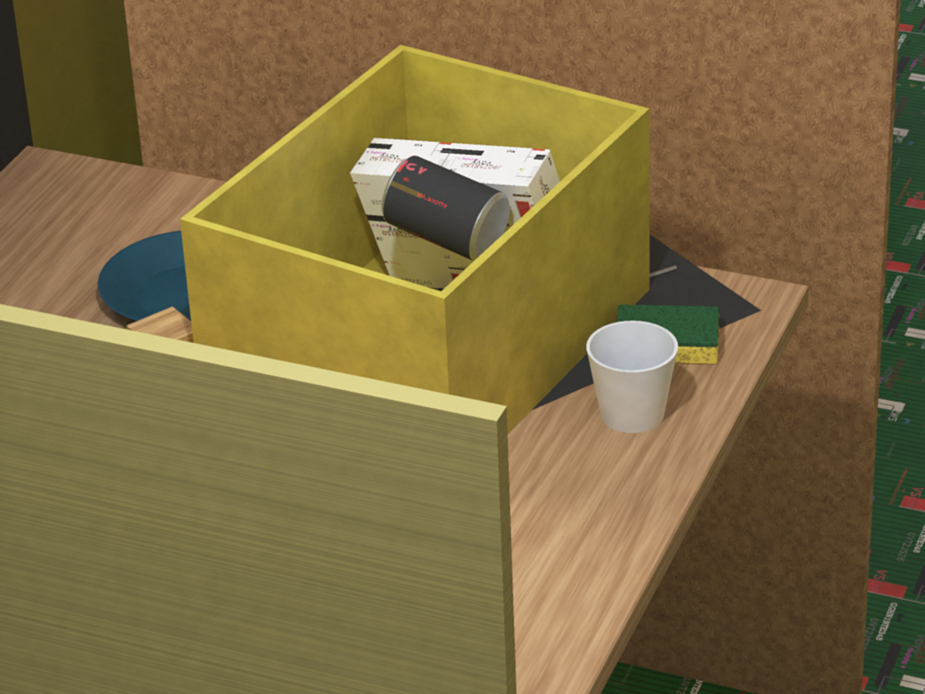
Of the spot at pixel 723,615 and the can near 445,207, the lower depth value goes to the can near 445,207.
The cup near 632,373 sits 2.71m from the camera.
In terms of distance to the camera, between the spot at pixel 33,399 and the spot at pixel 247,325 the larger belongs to the spot at pixel 247,325.
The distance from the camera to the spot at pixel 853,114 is 3.18m.
